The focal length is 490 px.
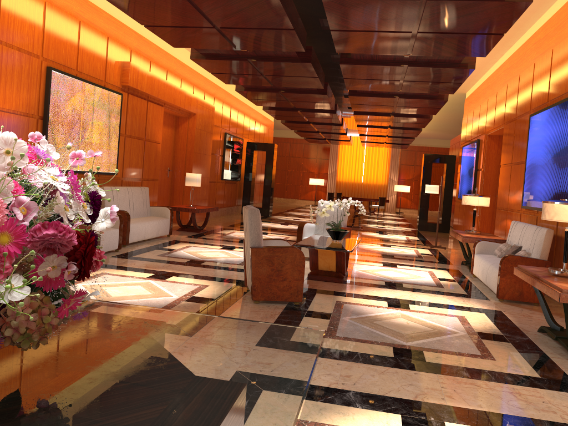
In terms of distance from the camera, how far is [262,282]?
4939mm

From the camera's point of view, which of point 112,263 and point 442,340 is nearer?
point 442,340

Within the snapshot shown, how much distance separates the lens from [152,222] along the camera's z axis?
8.72 m

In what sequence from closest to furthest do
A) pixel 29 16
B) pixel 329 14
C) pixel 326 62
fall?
pixel 329 14 → pixel 29 16 → pixel 326 62

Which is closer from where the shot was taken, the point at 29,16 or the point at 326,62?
the point at 29,16

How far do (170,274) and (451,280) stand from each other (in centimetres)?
401

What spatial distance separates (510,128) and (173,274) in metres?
6.50

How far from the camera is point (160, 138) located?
10.5 m

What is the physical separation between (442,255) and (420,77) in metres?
3.65

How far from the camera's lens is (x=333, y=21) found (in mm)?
6107

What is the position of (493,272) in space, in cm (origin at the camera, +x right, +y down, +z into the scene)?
(268, 102, 630)

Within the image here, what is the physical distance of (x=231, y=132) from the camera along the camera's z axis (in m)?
15.7

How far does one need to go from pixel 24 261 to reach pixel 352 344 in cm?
320

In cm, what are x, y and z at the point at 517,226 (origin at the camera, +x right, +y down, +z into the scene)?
(337, 47, 710)

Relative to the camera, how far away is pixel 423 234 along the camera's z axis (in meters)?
14.4

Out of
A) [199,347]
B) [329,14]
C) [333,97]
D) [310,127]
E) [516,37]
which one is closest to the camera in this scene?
[199,347]

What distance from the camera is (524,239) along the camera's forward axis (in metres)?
6.59

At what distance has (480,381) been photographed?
11.0 feet

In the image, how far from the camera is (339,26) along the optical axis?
6280mm

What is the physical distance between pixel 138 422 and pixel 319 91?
1061cm

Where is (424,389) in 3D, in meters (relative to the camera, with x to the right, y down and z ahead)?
(0.90, 1.26, 3.16)

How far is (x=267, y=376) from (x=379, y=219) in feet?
62.8

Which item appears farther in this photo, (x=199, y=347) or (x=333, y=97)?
(x=333, y=97)
